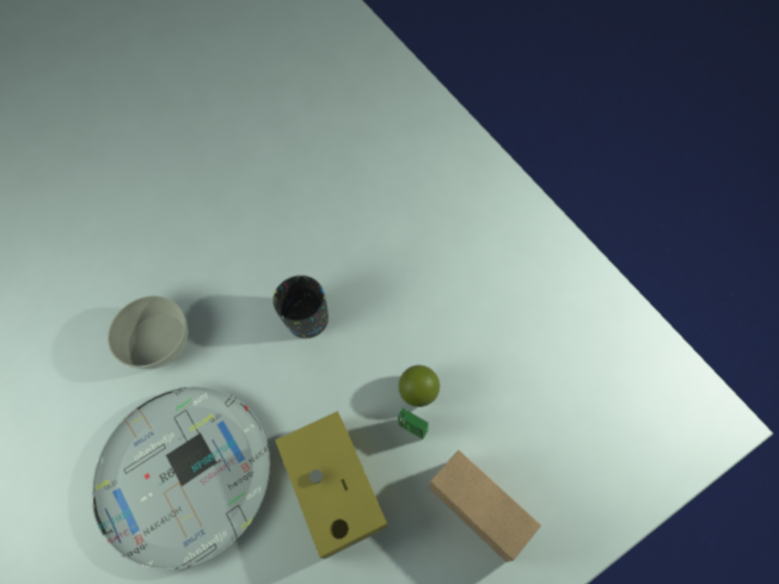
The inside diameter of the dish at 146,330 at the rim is 10.5 cm.
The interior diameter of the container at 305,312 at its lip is 6.7 cm.
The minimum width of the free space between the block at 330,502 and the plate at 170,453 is 1.6 cm.
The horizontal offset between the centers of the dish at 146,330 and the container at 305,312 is 22.0 cm.
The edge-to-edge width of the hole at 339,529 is 2.2 cm.
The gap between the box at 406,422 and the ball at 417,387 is 1.3 cm.
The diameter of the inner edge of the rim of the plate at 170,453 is 22.8 cm.
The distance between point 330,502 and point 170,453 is 24.1 cm.
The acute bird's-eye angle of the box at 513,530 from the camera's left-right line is 44 degrees.
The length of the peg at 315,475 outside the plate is 0.9 cm.
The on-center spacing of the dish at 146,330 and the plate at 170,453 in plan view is 20.2 cm.
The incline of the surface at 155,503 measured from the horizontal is 0 degrees.
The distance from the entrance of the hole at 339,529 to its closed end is 2.5 cm.
